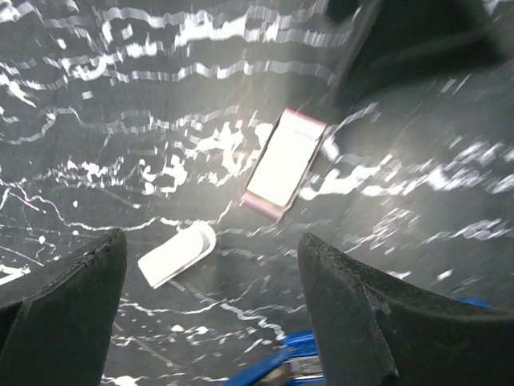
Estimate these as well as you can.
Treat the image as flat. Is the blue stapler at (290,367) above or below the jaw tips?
below
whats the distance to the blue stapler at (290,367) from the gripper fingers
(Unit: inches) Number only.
6.3
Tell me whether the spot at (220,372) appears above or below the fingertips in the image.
below
